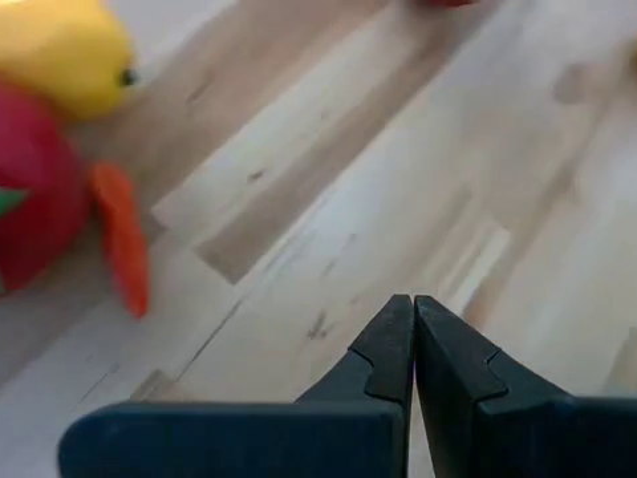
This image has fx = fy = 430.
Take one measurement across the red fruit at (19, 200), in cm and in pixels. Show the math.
Actual span ≈ 5.5 cm
Edge pixels: (19, 89), (19, 287)
Apparent span = 287 - 89 = 198 px
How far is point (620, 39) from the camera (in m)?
0.29
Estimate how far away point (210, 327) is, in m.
0.17
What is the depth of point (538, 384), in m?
0.06
